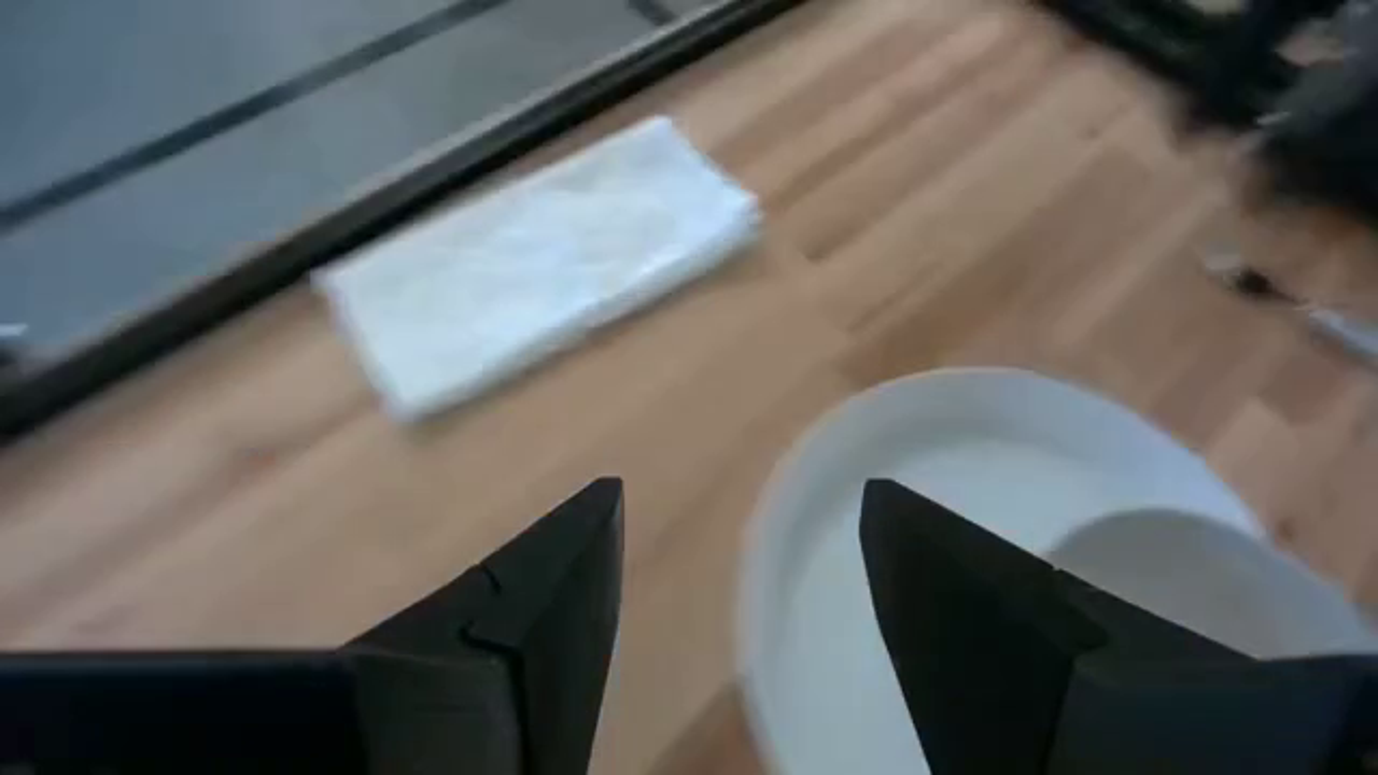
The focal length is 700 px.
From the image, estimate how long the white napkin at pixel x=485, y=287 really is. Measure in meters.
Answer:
0.24 meters
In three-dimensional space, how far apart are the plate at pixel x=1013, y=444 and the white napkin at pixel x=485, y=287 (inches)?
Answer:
12 inches
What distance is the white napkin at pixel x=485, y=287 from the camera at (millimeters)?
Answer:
398 millimeters
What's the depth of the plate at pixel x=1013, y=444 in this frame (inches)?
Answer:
15 inches
